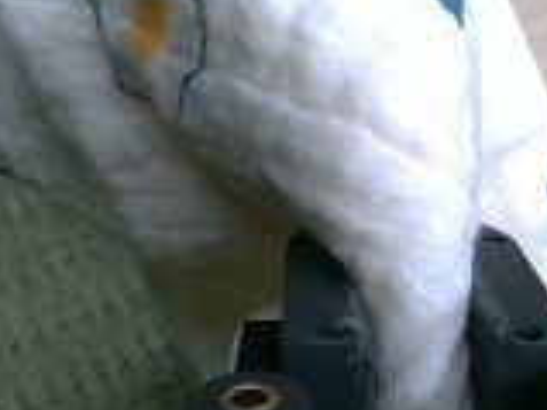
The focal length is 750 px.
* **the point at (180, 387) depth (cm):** 30
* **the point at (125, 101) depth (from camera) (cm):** 10
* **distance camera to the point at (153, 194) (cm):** 11
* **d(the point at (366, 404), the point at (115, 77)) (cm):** 5
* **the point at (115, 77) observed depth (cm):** 10
